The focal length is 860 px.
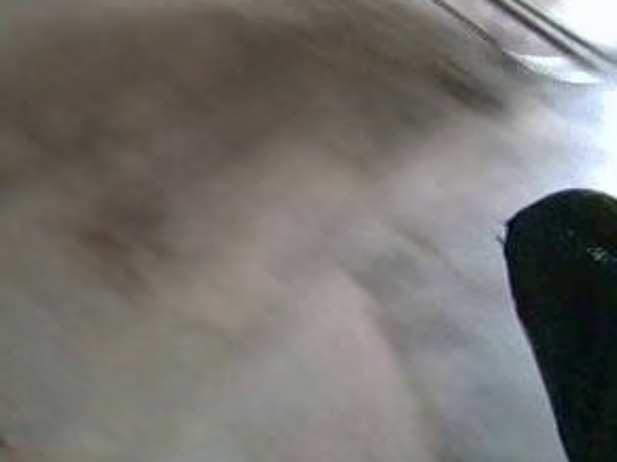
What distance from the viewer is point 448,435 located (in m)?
0.991

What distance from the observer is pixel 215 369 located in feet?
3.230

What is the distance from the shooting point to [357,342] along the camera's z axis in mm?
1063

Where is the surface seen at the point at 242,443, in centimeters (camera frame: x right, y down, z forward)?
(-7.1, 22.4, 92.6)

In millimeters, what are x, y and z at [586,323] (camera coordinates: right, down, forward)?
(27, 9, 91)

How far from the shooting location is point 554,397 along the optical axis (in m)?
0.100

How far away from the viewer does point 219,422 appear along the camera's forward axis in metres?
0.938

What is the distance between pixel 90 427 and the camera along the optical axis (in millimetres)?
900

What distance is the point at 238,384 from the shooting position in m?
0.977

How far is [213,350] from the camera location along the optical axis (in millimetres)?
1004

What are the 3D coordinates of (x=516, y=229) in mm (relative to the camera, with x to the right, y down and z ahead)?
(24, 0, 108)

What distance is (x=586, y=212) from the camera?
3.77 inches
